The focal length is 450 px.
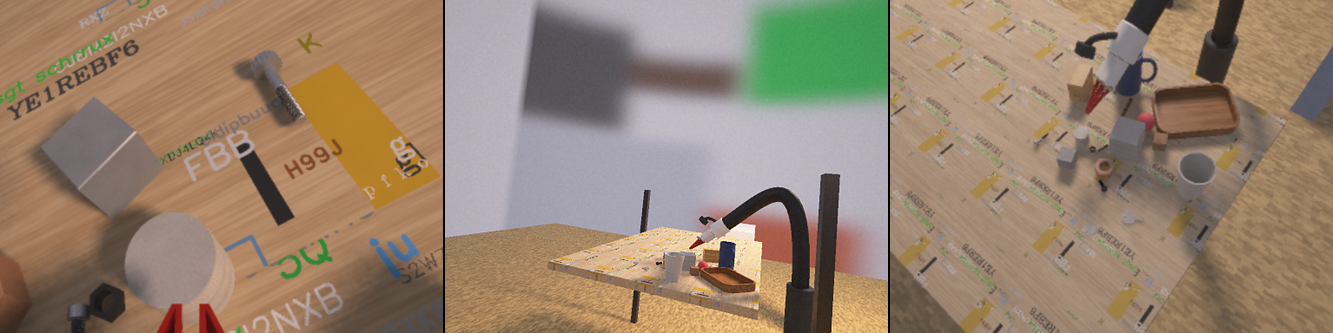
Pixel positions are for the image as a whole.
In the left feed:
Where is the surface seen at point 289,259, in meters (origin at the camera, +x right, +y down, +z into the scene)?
(0.025, 0.035, 0.182)

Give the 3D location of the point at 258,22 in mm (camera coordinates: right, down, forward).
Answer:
(20, -78, 243)

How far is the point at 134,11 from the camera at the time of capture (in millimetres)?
275

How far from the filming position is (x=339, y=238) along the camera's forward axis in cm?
18.1

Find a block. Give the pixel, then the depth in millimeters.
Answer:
(103,158), 184 millimeters

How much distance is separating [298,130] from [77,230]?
112 mm

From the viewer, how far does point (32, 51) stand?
28.4 cm

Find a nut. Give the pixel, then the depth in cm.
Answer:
[99, 299], 18.9 cm

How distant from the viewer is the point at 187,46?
24.9 centimetres

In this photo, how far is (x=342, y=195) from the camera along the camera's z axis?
0.188 meters

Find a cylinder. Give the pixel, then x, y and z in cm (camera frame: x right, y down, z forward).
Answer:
(178,266), at (-1.5, 3.4, 16.0)

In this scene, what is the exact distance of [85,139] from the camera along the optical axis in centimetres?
19.1

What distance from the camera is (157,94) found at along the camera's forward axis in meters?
0.238

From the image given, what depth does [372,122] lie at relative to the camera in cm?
19.9
